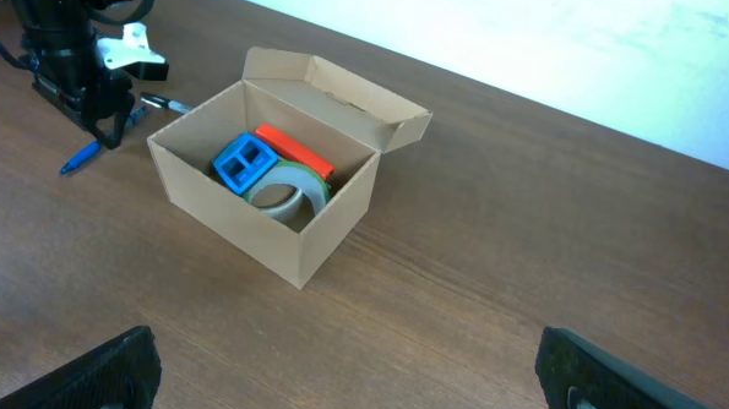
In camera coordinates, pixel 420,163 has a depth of 22.0 inches.
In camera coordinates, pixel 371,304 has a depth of 16.4 inches.
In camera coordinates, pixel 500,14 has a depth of 24.3 inches.
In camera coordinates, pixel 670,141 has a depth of 25.5 inches.
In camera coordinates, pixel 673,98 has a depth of 23.8 inches.
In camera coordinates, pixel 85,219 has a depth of 16.9 inches.
